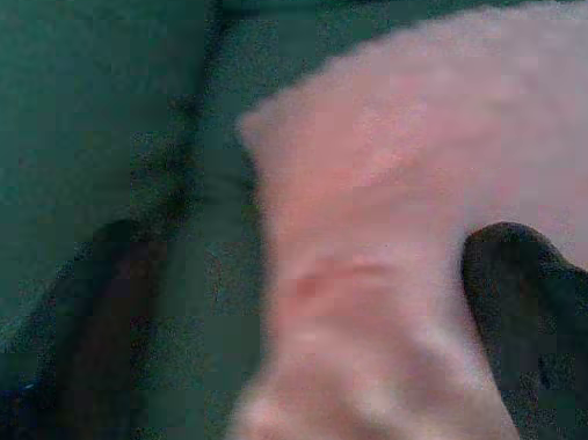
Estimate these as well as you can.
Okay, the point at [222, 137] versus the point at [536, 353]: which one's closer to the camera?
point at [536, 353]
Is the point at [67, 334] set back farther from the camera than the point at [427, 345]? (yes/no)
No
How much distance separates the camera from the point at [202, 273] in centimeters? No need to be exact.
23
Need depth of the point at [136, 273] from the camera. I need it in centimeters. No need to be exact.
9
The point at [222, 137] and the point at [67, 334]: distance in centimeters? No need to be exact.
27
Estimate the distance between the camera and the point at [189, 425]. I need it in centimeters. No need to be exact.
18
